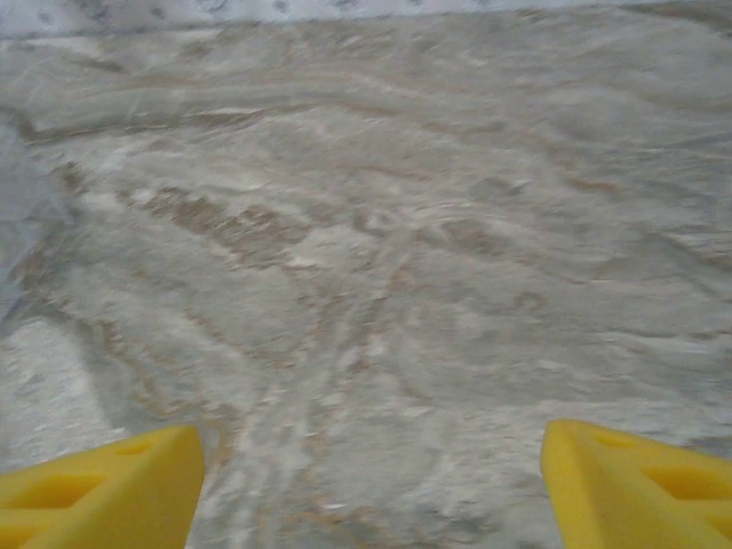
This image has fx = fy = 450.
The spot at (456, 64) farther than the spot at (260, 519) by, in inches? ~5 inches
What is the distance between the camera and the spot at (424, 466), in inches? ~8 inches
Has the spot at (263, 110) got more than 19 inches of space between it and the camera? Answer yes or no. no
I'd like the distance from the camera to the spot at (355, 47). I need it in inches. ~14 inches
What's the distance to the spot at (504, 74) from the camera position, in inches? ~13 inches
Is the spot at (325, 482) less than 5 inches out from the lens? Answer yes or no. no
